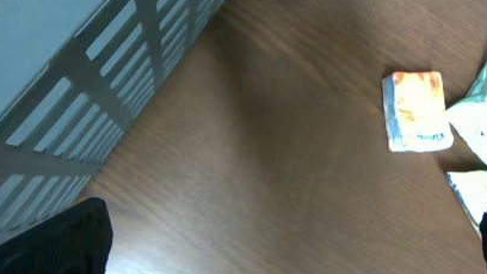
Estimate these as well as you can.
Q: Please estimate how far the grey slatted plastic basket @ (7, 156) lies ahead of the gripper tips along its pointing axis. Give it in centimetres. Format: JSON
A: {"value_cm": 2.3}
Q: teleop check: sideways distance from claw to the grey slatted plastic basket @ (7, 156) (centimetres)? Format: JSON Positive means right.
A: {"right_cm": -8.5}
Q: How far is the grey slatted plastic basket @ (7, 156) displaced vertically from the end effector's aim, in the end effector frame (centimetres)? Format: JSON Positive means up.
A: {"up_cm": 0.2}
